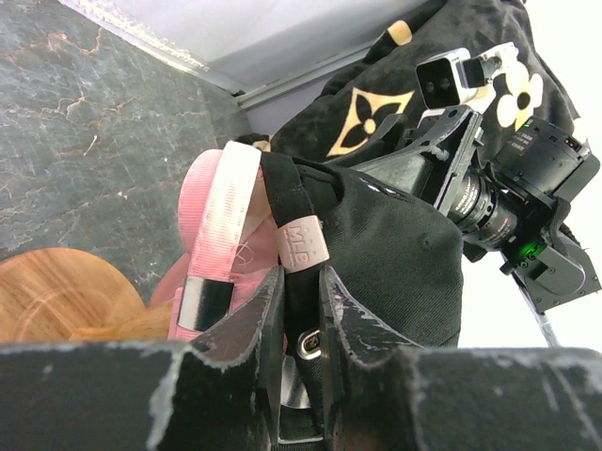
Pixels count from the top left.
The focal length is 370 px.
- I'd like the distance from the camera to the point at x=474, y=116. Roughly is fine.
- 10 inches
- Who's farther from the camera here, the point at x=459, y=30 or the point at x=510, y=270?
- the point at x=459, y=30
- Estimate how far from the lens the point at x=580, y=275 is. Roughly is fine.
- 12 inches
